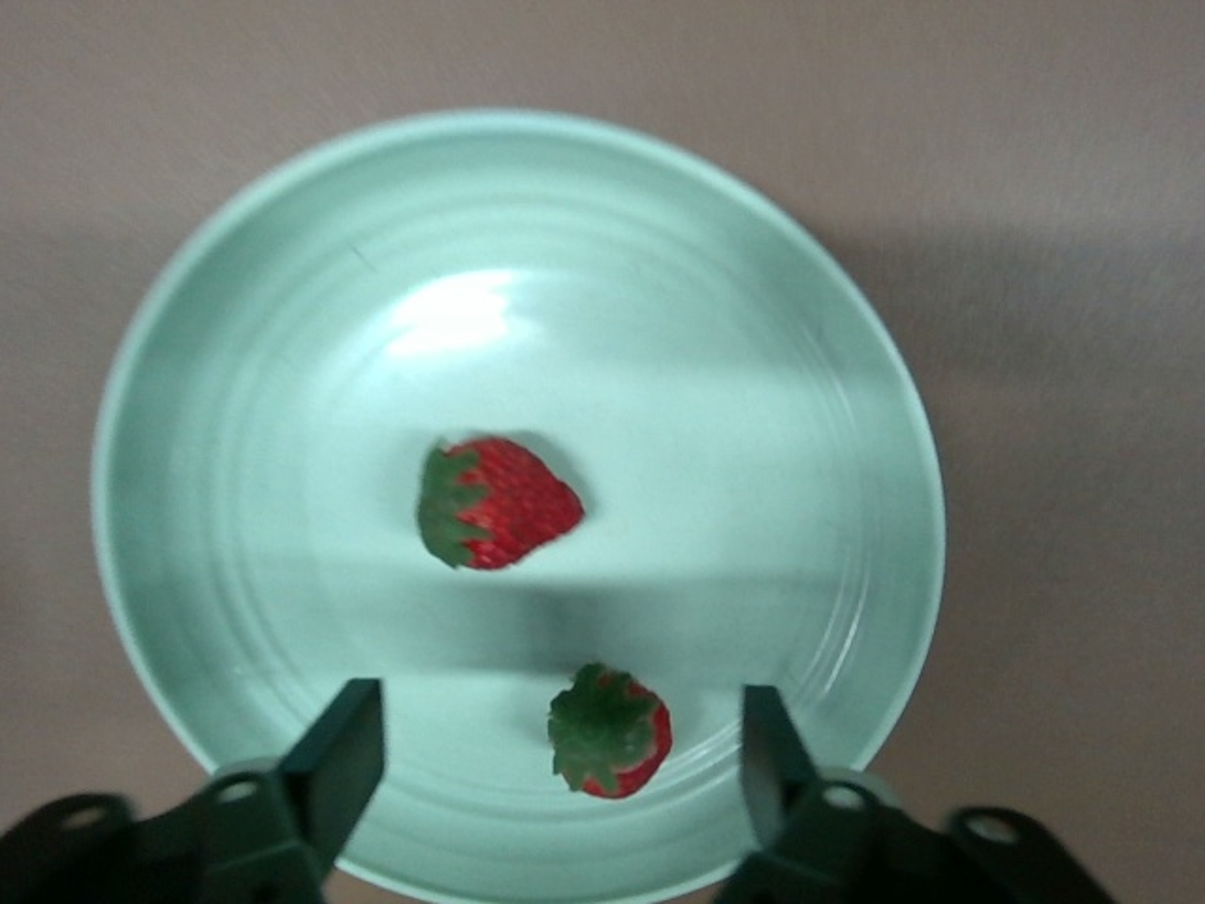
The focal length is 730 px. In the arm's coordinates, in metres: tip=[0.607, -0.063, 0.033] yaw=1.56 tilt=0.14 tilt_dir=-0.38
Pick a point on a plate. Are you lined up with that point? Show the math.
Plate: pixel (226, 339)
Going straight down, the gripper lands at: (575, 670)
Offset right in the image ≈ -0.079 m
Offset up in the image ≈ 0.088 m
Image right, in the arm's axes = (cos(yaw), sin(yaw)) = (cos(1.56), sin(1.56)) = (0.011, 1.000)
Image up, in the arm's axes = (-sin(yaw), cos(yaw)) = (-1.000, 0.011)
Move = offset right · image right + offset up · image up = -0.079 · (0.011, 1.000) + 0.088 · (-1.000, 0.011) = (-0.089, -0.078) m
Goal = tip + move = (0.607, -0.063) + (-0.089, -0.078) = (0.518, -0.141) m
Length of the move = √((-0.089)² + (-0.078)²) = 0.118 m
Lined up (within 0.02 m)? 0.118 ≥ 0.02, so no
